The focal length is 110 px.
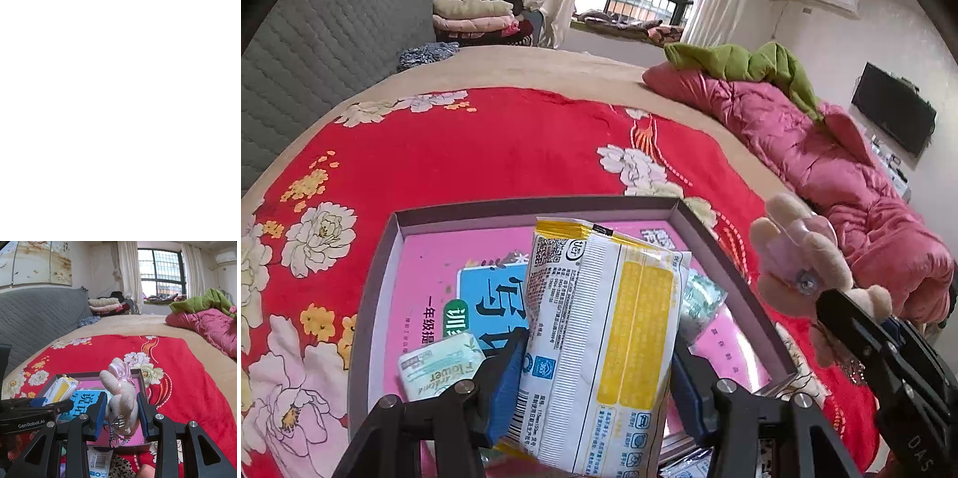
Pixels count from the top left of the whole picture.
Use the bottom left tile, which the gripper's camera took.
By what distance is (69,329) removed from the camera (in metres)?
1.17

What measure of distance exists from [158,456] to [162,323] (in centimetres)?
114.3

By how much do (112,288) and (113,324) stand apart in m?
1.89

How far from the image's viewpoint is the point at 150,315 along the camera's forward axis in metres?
1.50

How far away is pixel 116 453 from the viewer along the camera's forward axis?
131 mm

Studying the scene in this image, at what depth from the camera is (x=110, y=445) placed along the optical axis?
0.08 meters

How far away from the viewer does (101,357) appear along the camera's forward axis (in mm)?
484

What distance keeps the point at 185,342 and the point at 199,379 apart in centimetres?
28.8

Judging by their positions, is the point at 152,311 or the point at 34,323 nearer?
the point at 34,323

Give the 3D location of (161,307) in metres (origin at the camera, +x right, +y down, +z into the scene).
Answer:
(1.080, -1.322, 2.484)

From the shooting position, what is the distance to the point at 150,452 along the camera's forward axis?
0.14 meters

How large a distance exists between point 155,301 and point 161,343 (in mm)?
2480

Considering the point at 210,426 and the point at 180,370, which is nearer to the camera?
the point at 210,426

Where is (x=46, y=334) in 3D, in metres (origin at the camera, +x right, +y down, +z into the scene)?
(-0.627, -0.228, 0.824)

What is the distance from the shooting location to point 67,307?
1134mm

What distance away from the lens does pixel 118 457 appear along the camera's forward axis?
121mm

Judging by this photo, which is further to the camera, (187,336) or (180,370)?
(187,336)
